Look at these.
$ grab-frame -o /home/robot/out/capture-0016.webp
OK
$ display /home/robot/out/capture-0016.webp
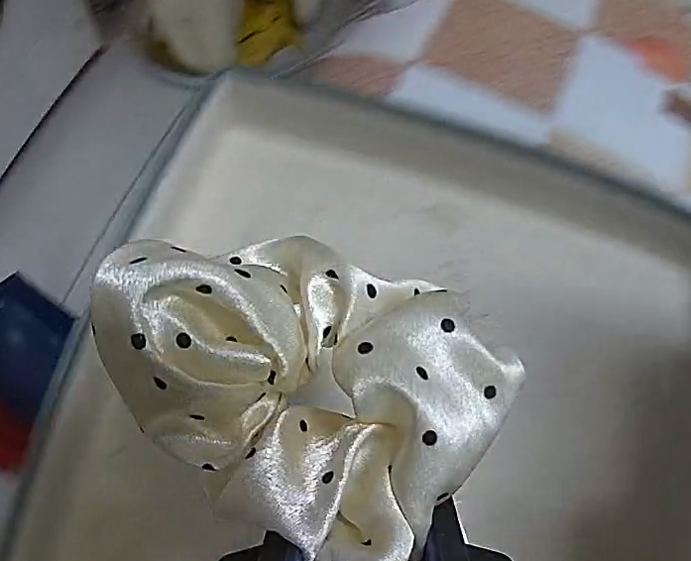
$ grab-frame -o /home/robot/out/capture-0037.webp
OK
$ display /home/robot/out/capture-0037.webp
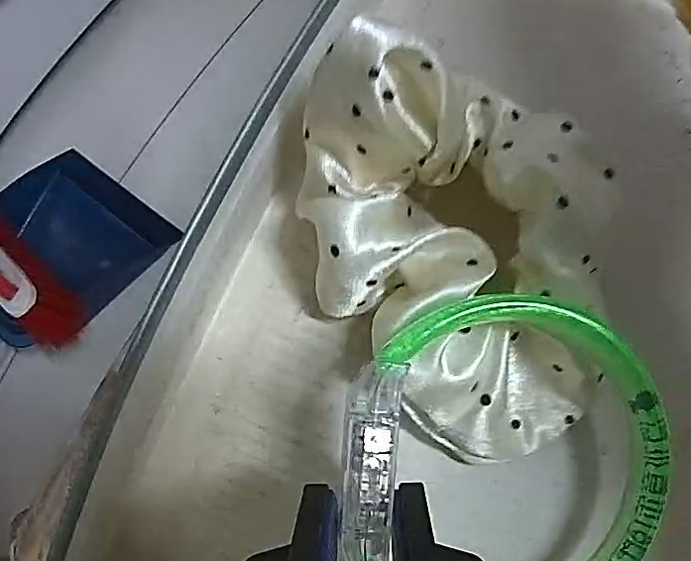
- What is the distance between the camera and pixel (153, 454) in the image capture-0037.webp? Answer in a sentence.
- From where the picture was taken, pixel (153, 454) in the image capture-0037.webp is about 5.8 inches away.
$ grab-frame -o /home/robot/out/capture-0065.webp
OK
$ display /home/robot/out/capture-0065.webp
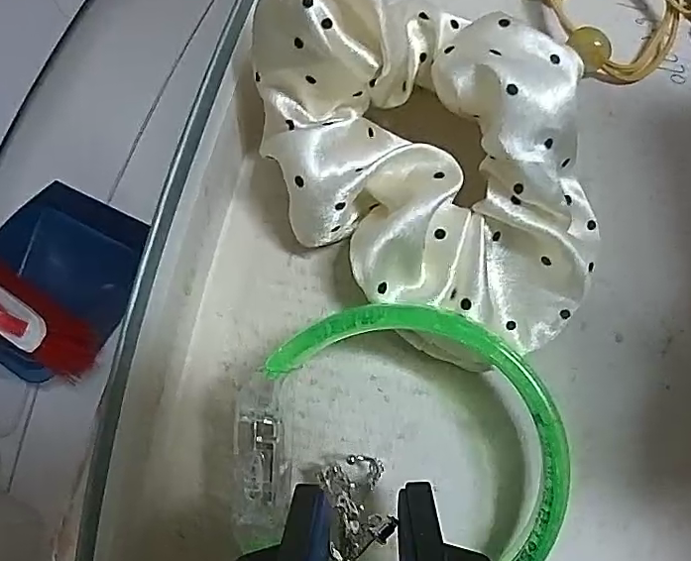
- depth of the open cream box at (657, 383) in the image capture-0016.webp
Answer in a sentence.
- Along the camera's viewing axis, the open cream box at (657, 383) in the image capture-0016.webp is 7.8 inches out.
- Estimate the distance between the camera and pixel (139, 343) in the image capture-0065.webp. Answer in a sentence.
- Pixel (139, 343) in the image capture-0065.webp lies at roughly 5.0 inches from the camera.
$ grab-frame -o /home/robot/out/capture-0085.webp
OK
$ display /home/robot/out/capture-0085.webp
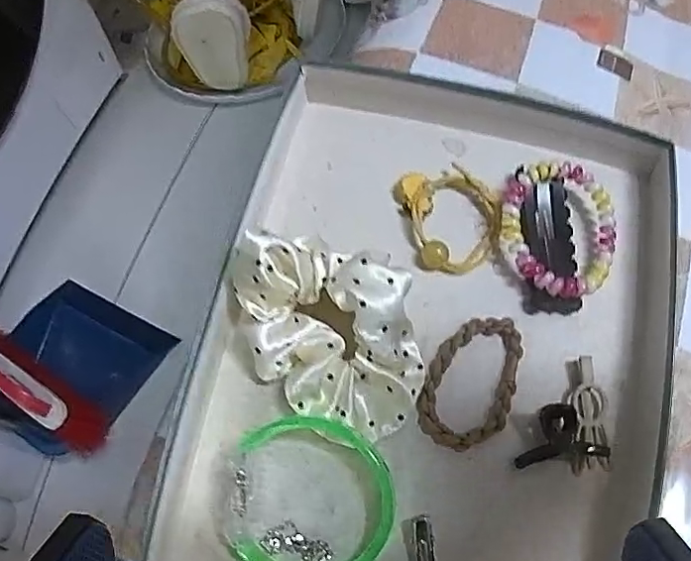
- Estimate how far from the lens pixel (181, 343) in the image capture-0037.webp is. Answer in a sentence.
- As far as I can tell, pixel (181, 343) in the image capture-0037.webp is 5.7 inches from the camera.
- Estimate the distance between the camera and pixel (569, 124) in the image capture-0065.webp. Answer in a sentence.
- The depth at pixel (569, 124) in the image capture-0065.webp is 5.1 inches.
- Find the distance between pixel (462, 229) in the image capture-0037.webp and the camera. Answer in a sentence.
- From where the picture was taken, pixel (462, 229) in the image capture-0037.webp is about 5.4 inches away.
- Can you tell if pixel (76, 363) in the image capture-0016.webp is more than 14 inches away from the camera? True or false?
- False
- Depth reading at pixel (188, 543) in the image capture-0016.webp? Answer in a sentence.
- Pixel (188, 543) in the image capture-0016.webp has a depth from the camera of 6.9 inches.
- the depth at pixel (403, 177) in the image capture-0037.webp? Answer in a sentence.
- The depth at pixel (403, 177) in the image capture-0037.webp is 5.5 inches.
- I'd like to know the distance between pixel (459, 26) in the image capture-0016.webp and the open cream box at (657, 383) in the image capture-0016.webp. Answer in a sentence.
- Pixel (459, 26) in the image capture-0016.webp and the open cream box at (657, 383) in the image capture-0016.webp are 7.0 inches apart.
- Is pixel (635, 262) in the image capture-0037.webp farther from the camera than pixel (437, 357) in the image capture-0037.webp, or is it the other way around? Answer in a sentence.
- In terms of distance to the camera, between pixel (635, 262) in the image capture-0037.webp and pixel (437, 357) in the image capture-0037.webp the larger belongs to pixel (635, 262) in the image capture-0037.webp.
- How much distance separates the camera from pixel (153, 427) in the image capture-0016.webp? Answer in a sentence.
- The distance from the camera to pixel (153, 427) in the image capture-0016.webp is 4.1 inches.
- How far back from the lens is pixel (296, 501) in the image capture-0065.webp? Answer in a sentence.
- The camera is separated from pixel (296, 501) in the image capture-0065.webp by 4.3 inches.
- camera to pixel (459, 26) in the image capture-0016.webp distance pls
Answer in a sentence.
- The depth at pixel (459, 26) in the image capture-0016.webp is 10.3 inches.
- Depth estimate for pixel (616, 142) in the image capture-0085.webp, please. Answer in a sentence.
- The camera sees pixel (616, 142) in the image capture-0085.webp at a depth of 12.2 inches.
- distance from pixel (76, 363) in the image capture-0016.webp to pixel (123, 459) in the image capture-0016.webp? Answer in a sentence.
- A straight line from pixel (76, 363) in the image capture-0016.webp to pixel (123, 459) in the image capture-0016.webp would be 1.5 inches long.
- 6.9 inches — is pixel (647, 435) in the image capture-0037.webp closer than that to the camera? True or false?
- True
